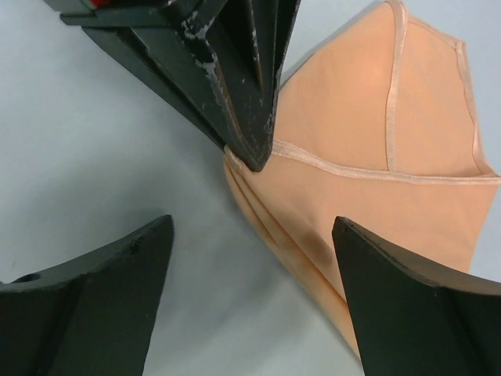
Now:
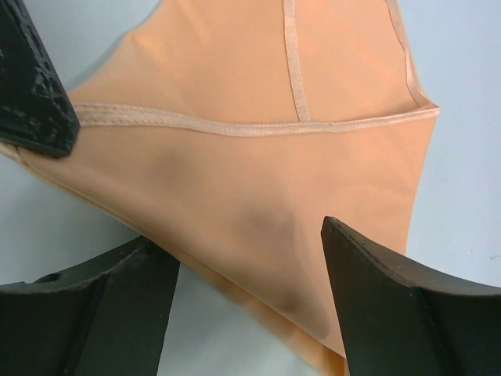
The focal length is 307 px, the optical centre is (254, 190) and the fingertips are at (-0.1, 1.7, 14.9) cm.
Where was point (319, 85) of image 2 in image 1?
[406, 143]
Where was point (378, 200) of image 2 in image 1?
[442, 248]
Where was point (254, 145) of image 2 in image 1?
[353, 184]
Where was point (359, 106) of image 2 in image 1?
[434, 165]
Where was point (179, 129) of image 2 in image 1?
[310, 165]
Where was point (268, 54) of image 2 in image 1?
[373, 113]
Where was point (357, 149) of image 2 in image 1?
[429, 201]
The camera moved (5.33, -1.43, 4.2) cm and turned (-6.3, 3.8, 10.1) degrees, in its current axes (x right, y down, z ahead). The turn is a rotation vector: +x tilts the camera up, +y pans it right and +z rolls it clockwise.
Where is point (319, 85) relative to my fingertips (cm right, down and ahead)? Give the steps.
Match in image 1: (406, 143)
Lens distortion: small
Without the rotation = (406, 143) rotated by (6.3, -3.8, -10.1) degrees = (372, 85)
Parallax in x = 372 - 319 = 53 px
Pixels from centre = 372 - 254 = 118 px
Depth = (focal length · move right - pixels from centre · move ahead) / parallax = (307 · 5.33 - 118 · 4.2) / 53 = (1636.31 - 495.6) / 53 = 1140.71 / 53 = 21.5 cm
Right of the camera = (x - centre x) · depth / focal length = (319 - 254) · 21.5 / 307 = 4.6 cm
Down from the camera = (y - centre y) · depth / focal length = (85 - 190) · 21.5 / 307 = -7.4 cm
From the fingertips = (right, down, depth) - fingertips = (4.6, -7.4, 21.5) - (-0.1, 1.7, 14.9) = (4.7, -9.1, 6.6) cm
Between the fingers? no
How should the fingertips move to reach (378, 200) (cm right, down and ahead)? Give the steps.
Match in image 1: (442, 248)
Lens distortion: small
Without the rotation = (442, 248) rotated by (6.3, -3.8, -10.1) degrees = (418, 182)
Parallax in x = 418 - 378 = 40 px
Pixels from centre = 418 - 254 = 164 px
Depth = (focal length · move right - pixels from centre · move ahead) / parallax = (307 · 5.33 - 164 · 4.2) / 40 = (1636.31 - 688.8) / 40 = 947.51 / 40 = 23.7 cm
Right of the camera = (x - centre x) · depth / focal length = (378 - 254) · 23.7 / 307 = 9.6 cm
Down from the camera = (y - centre y) · depth / focal length = (200 - 190) · 23.7 / 307 = 0.8 cm
From the fingertips = (right, down, depth) - fingertips = (9.6, 0.8, 23.7) - (-0.1, 1.7, 14.9) = (9.7, -0.9, 8.8) cm
Between the fingers? no
